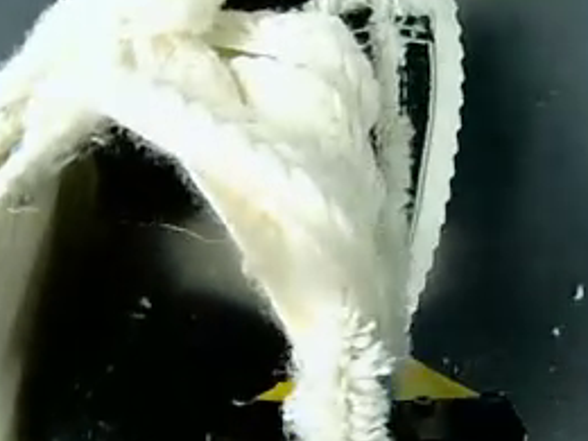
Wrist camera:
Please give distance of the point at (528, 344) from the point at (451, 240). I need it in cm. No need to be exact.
The real-world distance between the point at (528, 344) and the point at (451, 240) is approximately 4 cm.

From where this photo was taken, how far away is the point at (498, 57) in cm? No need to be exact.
The point at (498, 57) sits 12 cm from the camera.

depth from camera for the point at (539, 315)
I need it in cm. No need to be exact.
In camera coordinates, the point at (539, 315) has a depth of 13 cm.

